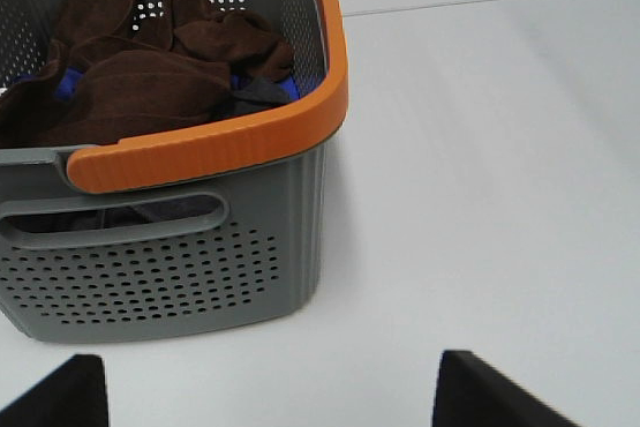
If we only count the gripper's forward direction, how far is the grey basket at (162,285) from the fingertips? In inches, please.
8.8 inches.

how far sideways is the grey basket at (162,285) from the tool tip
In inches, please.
Left: 2.5 inches.

